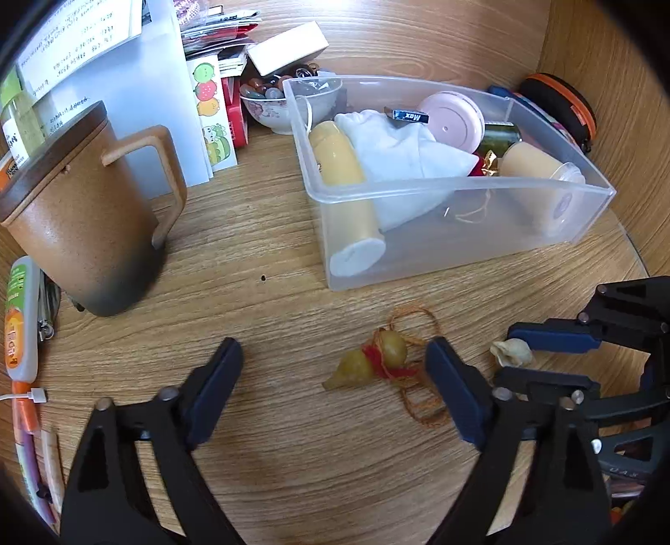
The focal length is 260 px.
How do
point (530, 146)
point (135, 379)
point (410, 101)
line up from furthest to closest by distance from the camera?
point (410, 101) > point (530, 146) > point (135, 379)

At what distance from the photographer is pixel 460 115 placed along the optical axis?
0.519 feet

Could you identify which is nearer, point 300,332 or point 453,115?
point 300,332

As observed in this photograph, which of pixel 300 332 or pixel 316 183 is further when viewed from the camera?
pixel 300 332

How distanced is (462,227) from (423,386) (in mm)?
80

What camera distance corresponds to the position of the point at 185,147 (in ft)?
0.560

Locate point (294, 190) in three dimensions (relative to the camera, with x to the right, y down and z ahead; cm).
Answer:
(-3.1, -6.3, 19.0)

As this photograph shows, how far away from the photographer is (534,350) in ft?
0.394

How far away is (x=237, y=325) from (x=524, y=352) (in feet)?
0.514

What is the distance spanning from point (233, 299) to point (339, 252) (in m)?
0.070

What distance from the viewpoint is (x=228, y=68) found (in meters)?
0.144

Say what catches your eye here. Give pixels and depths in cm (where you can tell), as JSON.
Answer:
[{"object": "yellow gourd charm", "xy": [371, 363], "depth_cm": 10.5}, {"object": "orange-and-black case", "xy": [561, 105]}, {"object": "brown lidded mug", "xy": [84, 210]}, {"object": "clear plastic bin", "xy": [461, 197]}]

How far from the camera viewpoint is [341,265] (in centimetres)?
12.0

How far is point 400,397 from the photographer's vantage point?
111 millimetres

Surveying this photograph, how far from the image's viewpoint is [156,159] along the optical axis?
0.097 m

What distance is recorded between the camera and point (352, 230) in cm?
9.9

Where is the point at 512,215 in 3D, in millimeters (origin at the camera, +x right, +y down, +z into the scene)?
(96, -30, 113)

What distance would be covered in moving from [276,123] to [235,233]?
0.425 feet
